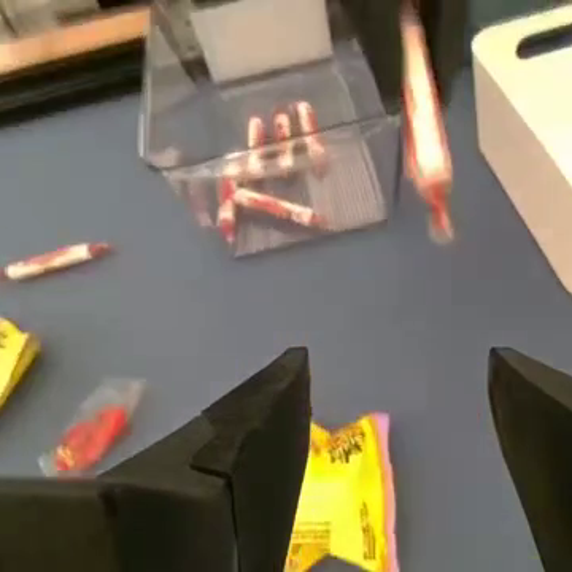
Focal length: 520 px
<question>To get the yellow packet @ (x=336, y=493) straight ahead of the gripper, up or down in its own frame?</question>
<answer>Down</answer>
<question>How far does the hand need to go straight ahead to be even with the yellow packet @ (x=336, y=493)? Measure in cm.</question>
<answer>10.3cm</answer>
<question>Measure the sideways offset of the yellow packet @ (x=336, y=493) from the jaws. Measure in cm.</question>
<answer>Left: 1.9cm</answer>
